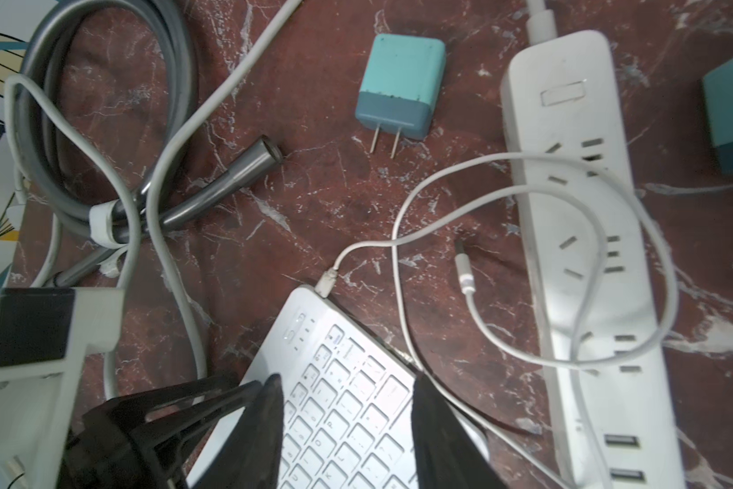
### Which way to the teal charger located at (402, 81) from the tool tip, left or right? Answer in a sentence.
Horizontally, the teal charger located at (402, 81) is offset from the gripper to the right.

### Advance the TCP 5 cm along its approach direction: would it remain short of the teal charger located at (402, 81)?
Yes

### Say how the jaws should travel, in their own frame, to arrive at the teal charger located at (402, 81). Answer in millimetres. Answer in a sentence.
The TCP reaches the teal charger located at (402, 81) after a tool-frame translation of 29 mm to the right, 78 mm up and 114 mm forward.

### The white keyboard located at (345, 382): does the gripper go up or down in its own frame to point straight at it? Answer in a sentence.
To aim directly at the white keyboard located at (345, 382), the end effector must shift, in its own frame, down.

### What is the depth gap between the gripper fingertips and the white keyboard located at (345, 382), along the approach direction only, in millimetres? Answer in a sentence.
Along where the gripper points, the separation between its tips and the white keyboard located at (345, 382) is 70 mm.

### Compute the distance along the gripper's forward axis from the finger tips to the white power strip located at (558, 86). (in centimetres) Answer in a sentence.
The remaining forward travel before the fingers are even with the white power strip located at (558, 86) is 9 cm.

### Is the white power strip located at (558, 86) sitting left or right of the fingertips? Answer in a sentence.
To bring the tool in line with the white power strip located at (558, 86), nudge it right.

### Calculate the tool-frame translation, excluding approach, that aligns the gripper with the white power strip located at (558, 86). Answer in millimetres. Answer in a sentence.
To center the white power strip located at (558, 86) on the tool axis, the gripper moves 98 mm to the right and 77 mm up.

